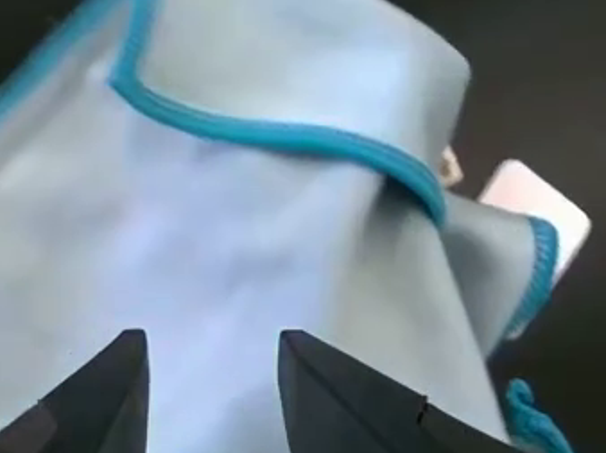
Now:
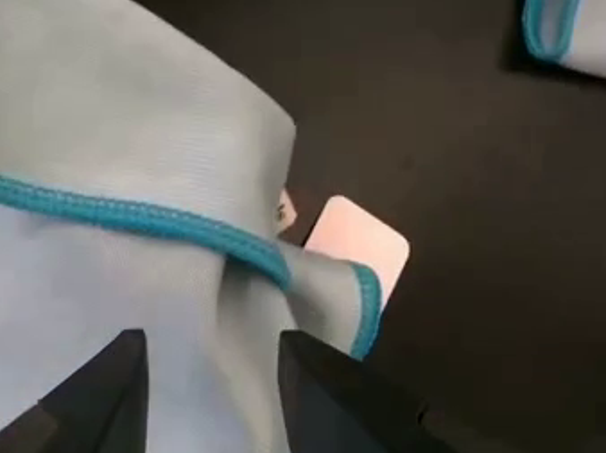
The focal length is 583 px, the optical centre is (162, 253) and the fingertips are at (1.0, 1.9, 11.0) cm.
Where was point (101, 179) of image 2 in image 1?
[272, 108]
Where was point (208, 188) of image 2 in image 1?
[371, 116]
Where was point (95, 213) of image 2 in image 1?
[264, 136]
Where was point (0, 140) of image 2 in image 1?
[183, 73]
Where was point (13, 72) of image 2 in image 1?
[199, 13]
